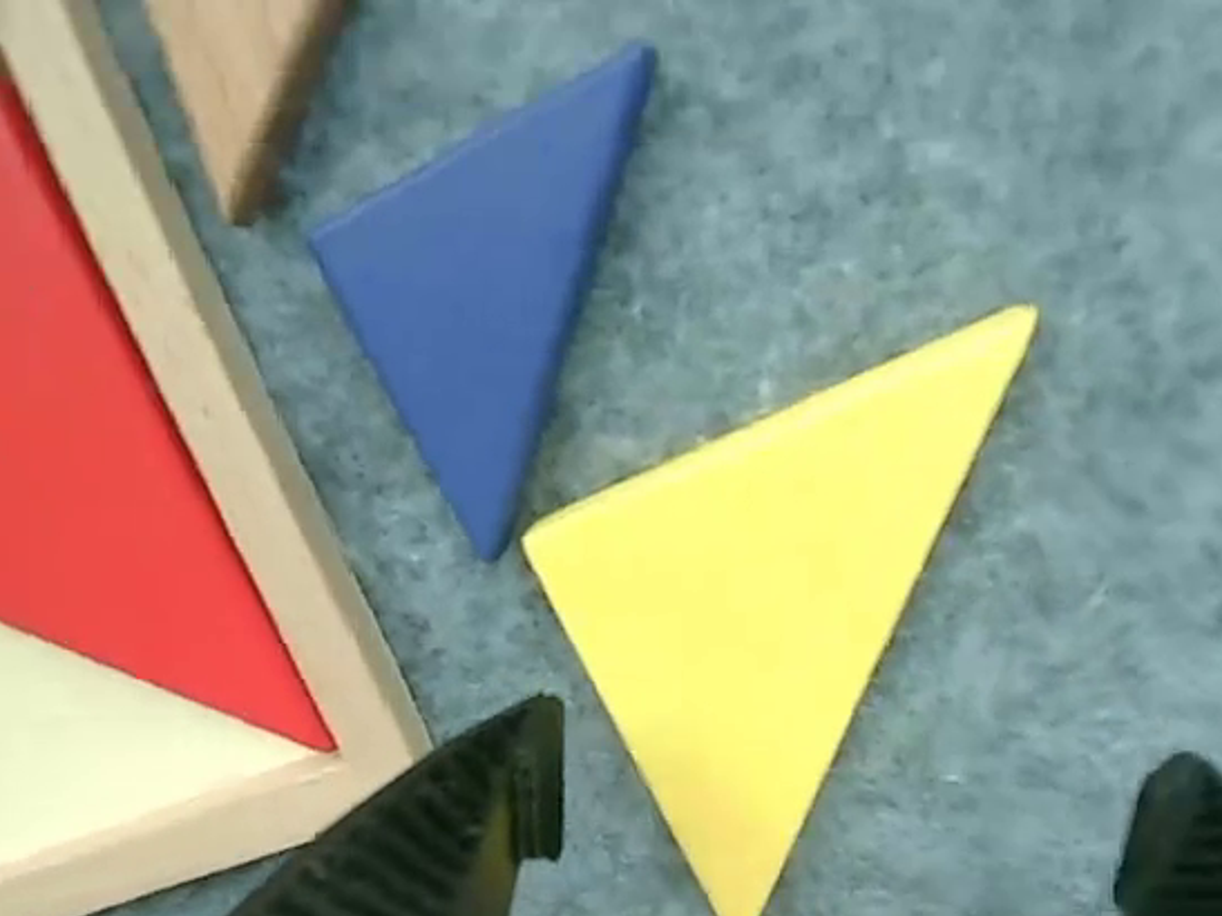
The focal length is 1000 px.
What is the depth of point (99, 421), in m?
0.132
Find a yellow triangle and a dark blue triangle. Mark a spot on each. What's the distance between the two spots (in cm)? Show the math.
Yellow triangle: at (780, 606), depth ≈ 13.0 cm
Dark blue triangle: at (485, 278), depth ≈ 12.2 cm
Difference in the image plane ≈ 5.5 cm
Depth difference = 13.0 − 12.2 = 0.8 cm
Distance = √(difference in the image plane² + depth difference²) = √(5.5² + 0.8²) = 5.6 cm
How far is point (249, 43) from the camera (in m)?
0.118
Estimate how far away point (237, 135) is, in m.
0.121
